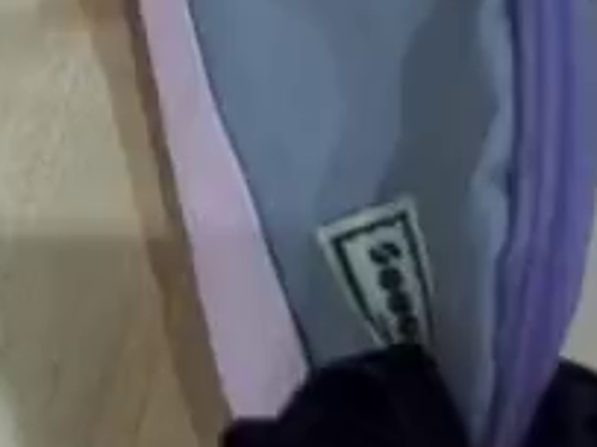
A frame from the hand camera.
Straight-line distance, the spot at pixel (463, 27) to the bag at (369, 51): eighteen millimetres.
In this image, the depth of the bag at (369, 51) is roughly one hundred ninety-one millimetres.
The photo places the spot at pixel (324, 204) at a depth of one hundred ninety-five millimetres.
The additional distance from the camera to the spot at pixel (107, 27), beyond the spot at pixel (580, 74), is seventy-seven millimetres.
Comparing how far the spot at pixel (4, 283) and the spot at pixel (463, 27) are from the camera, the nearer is the spot at pixel (463, 27).
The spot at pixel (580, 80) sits one hundred seventy-six millimetres from the camera.
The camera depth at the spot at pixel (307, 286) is one hundred ninety-seven millimetres.
